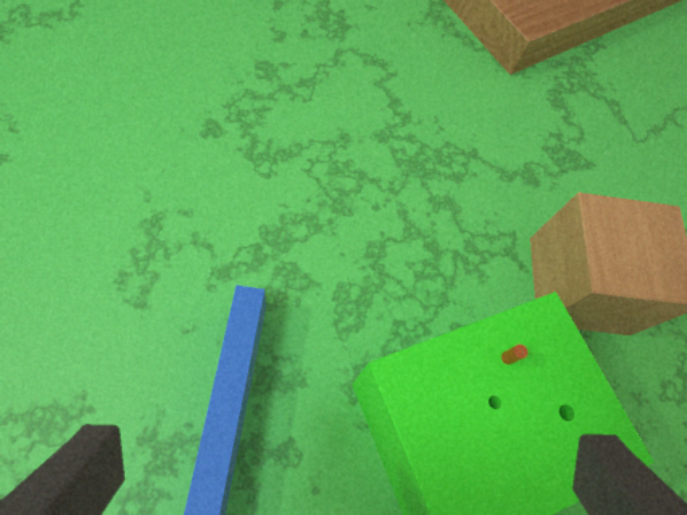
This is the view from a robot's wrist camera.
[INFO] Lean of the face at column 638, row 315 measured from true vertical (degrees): 0
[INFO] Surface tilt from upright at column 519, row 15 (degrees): 90
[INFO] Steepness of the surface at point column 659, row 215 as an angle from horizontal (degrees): 0
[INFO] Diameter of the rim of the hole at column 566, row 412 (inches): 0.2
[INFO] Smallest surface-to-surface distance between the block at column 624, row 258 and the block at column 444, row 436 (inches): 0.5
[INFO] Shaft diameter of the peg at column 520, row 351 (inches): 0.2
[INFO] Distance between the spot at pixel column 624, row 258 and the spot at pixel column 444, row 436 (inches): 4.2
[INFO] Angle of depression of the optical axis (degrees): 65
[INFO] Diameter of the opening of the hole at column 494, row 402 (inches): 0.2
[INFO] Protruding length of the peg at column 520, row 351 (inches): 0.4
